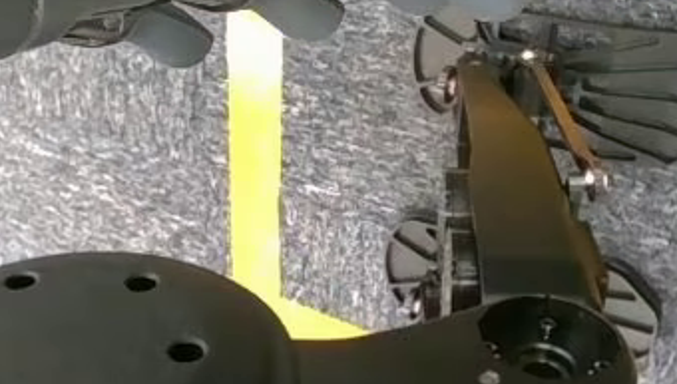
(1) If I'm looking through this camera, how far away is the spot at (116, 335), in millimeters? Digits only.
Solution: 212
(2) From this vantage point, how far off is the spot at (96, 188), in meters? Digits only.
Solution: 1.031
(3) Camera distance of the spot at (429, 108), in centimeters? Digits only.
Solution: 76.3
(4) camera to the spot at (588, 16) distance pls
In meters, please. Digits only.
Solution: 0.648
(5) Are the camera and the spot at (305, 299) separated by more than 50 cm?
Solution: yes
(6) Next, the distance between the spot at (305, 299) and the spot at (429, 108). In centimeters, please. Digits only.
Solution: 27.9
